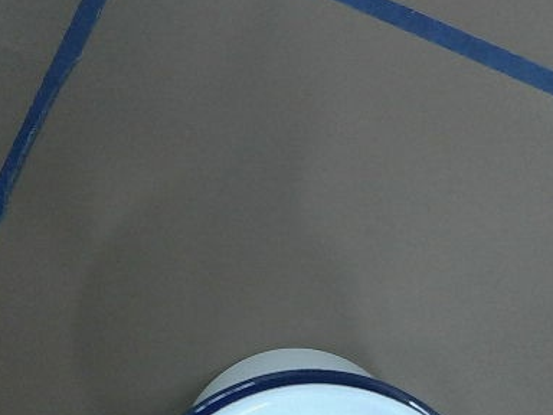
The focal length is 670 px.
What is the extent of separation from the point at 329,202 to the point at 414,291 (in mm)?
51

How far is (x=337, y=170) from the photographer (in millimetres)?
283

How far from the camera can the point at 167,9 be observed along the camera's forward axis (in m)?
0.288

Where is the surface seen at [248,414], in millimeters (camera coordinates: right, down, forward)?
(-8, 56, 179)

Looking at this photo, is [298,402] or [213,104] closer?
[298,402]

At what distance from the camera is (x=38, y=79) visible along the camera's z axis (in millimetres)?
284

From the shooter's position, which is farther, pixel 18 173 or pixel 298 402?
pixel 18 173

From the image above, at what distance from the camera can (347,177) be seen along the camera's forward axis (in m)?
0.283

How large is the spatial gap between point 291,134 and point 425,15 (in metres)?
0.077

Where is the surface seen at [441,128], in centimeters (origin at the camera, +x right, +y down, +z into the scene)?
(7.0, -3.3, 28.5)

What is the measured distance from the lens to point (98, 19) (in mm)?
287

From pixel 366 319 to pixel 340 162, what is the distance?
0.219ft

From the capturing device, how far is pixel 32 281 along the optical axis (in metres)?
0.278

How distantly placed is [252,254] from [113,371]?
0.247 feet

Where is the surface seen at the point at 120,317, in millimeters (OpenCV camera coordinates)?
(-65, 46, 277)

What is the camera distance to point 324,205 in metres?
0.282

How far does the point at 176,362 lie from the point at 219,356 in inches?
0.71

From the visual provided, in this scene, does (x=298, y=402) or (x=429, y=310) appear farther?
(x=429, y=310)

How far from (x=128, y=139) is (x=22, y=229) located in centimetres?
5.9

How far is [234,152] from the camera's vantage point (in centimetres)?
28.3

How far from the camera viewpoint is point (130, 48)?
0.938 feet
